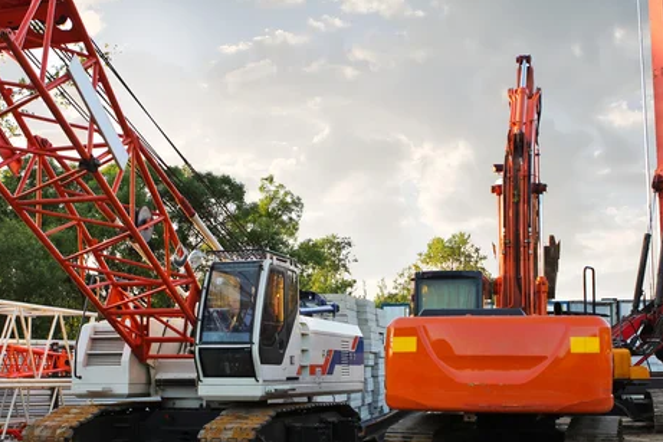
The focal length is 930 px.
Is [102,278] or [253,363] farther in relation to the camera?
[102,278]

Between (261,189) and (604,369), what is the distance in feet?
140

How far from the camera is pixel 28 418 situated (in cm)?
1759

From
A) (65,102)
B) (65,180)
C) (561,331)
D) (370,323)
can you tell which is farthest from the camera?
(65,102)

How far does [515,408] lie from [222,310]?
4.38m

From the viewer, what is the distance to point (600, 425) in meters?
11.3

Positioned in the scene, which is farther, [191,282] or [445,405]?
[191,282]

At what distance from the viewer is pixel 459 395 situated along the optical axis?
10753mm

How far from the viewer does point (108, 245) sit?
13.7 meters

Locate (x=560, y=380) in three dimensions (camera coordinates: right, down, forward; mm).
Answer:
(2578, 1802, 10517)

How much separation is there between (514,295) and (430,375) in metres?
6.04

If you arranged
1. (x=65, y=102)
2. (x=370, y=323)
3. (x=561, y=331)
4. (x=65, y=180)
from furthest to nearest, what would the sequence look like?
(x=65, y=102) > (x=370, y=323) > (x=65, y=180) > (x=561, y=331)

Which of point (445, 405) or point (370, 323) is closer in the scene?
point (445, 405)

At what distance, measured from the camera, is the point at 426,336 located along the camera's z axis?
36.2ft

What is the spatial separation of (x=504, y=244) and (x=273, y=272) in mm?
5418

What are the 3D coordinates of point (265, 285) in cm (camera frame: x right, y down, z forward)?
(-92, 90, 1278)

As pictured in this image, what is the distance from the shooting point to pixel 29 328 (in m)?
18.6

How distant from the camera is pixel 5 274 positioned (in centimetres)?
3240

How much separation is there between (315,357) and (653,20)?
14.9 meters

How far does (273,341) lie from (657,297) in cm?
1286

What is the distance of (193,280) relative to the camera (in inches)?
573

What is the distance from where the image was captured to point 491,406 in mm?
10646

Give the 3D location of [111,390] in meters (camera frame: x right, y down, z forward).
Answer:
(-3.26, 2.52, 13.59)
